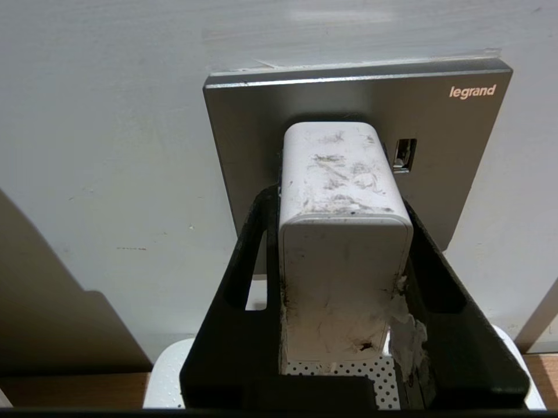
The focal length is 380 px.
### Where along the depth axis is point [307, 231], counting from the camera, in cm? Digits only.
9.2

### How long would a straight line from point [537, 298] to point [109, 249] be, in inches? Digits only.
8.7

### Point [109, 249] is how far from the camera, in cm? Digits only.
18.1

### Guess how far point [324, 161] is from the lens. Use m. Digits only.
0.107

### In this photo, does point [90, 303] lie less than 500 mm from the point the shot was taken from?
Yes

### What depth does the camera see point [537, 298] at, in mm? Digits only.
195

